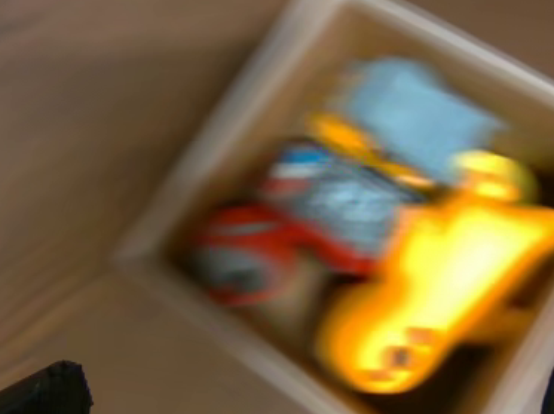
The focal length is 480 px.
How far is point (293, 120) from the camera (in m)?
0.31
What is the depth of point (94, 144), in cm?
37.2
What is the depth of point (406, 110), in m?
0.27
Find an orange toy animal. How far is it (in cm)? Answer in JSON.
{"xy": [474, 241], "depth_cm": 24.2}
